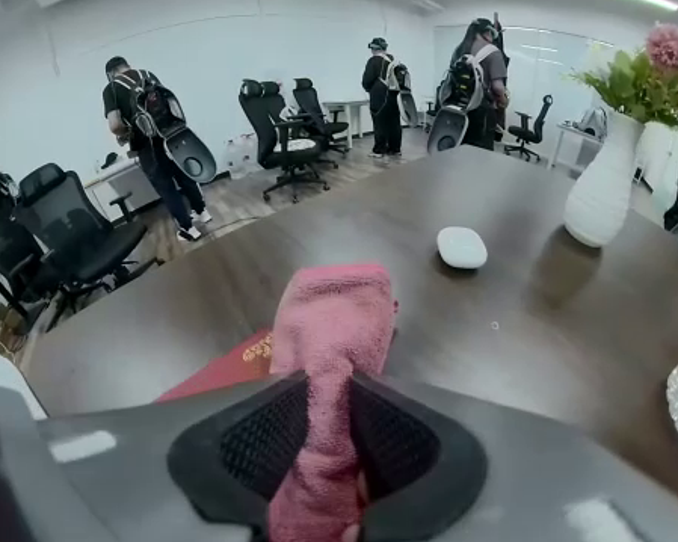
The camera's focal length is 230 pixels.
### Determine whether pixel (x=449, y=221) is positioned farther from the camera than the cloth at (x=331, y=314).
Yep

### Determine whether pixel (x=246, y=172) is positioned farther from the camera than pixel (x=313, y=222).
Yep

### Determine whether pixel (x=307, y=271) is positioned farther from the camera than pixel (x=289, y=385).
Yep

